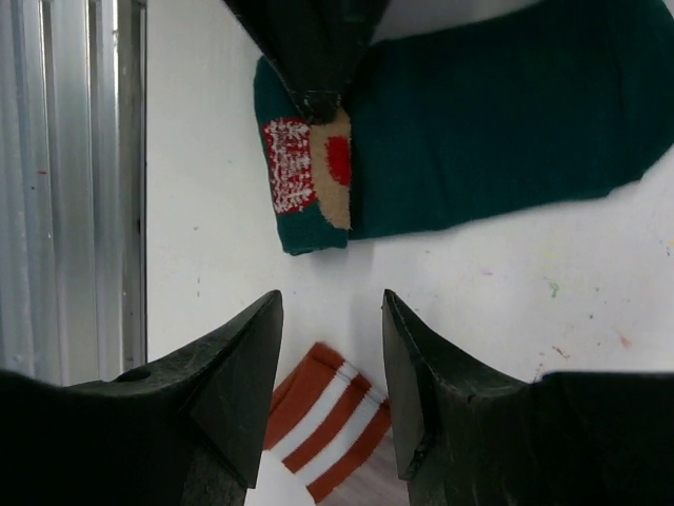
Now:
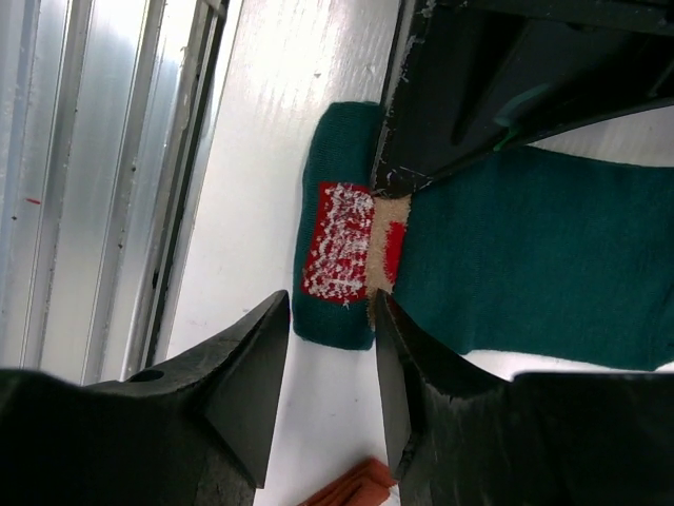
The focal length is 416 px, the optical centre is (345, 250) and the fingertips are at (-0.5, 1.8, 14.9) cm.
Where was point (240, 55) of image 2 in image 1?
[159, 25]
